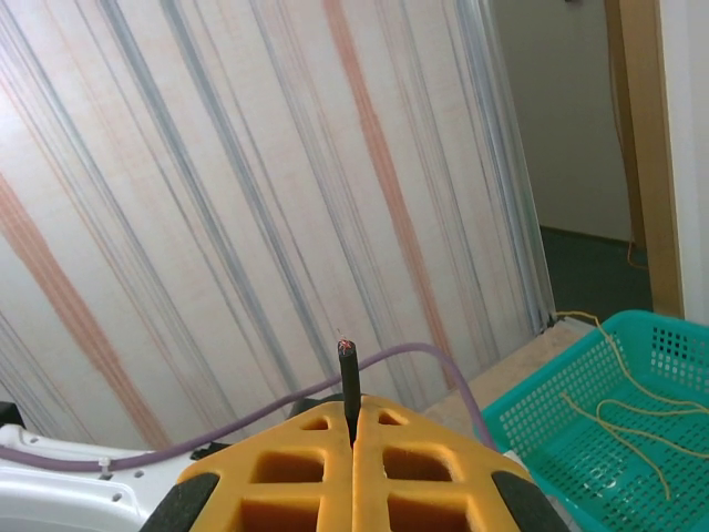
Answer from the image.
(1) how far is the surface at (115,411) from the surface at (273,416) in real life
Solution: Roughly 9.8 in.
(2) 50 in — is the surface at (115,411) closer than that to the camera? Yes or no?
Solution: Yes
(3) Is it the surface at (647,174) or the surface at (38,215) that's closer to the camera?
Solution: The surface at (38,215) sits closer.
